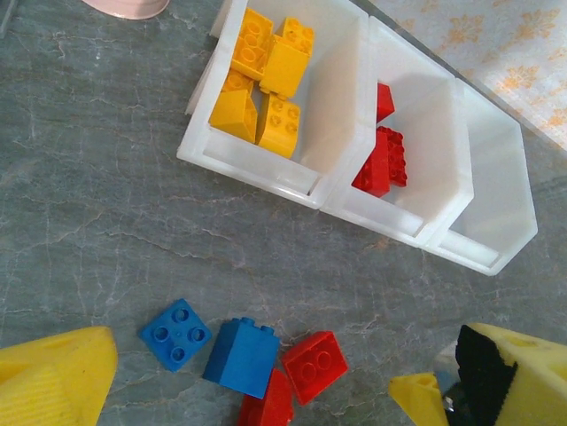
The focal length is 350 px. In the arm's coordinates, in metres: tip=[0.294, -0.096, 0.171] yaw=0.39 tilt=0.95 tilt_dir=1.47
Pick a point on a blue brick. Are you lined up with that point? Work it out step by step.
Blue brick: at (175, 333)
Going straight down, the gripper lands at: (157, 342)
Gap right in the picture ≈ 0.010 m
Gap up in the picture ≈ 0.005 m
Picture right, in the arm's axes = (cos(yaw), sin(yaw)) = (cos(0.39), sin(0.39)) = (0.925, 0.380)
Picture up, in the arm's axes = (-sin(yaw), cos(yaw)) = (-0.380, 0.925)
Move = gap right · picture right + gap up · picture up = 0.010 · (0.925, 0.380) + 0.005 · (-0.380, 0.925) = (0.007, 0.008) m
New position = tip + move = (0.294, -0.096) + (0.007, 0.008) = (0.301, -0.088) m
Distance to move = √(0.007² + 0.008²) = 0.011 m
Lined up (within 0.02 m)? 0.011 < 0.02, so yes
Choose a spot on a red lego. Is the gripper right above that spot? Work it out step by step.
Red lego: at (314, 363)
Going straight down, the gripper lands at: (157, 342)
Gap right in the picture ≈ 0.111 m
Gap up in the picture ≈ -0.016 m
Picture right, in the arm's axes = (cos(yaw), sin(yaw)) = (cos(0.39), sin(0.39)) = (0.925, 0.380)
Picture up, in the arm's axes = (-sin(yaw), cos(yaw)) = (-0.380, 0.925)
Move = gap right · picture right + gap up · picture up = 0.111 · (0.925, 0.380) + (-0.016) · (-0.380, 0.925) = (0.109, 0.027) m
New position = tip + move = (0.294, -0.096) + (0.109, 0.027) = (0.403, -0.069) m
Distance to move = √(0.109² + 0.027²) = 0.112 m
Lined up (within 0.02 m)? 0.112 ≥ 0.02, so no
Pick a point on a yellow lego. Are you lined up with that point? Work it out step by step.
Yellow lego: at (278, 120)
Going straight down, the gripper lands at: (157, 342)
Gap right in the picture ≈ 0.079 m
Gap up in the picture ≈ 0.176 m
Picture right, in the arm's axes = (cos(yaw), sin(yaw)) = (cos(0.39), sin(0.39)) = (0.925, 0.380)
Picture up, in the arm's axes = (-sin(yaw), cos(yaw)) = (-0.380, 0.925)
Move = gap right · picture right + gap up · picture up = 0.079 · (0.925, 0.380) + 0.176 · (-0.380, 0.925) = (0.006, 0.193) m
New position = tip + move = (0.294, -0.096) + (0.006, 0.193) = (0.300, 0.097) m
Distance to move = √(0.006² + 0.193²) = 0.193 m
Lined up (within 0.02 m)? 0.193 ≥ 0.02, so no
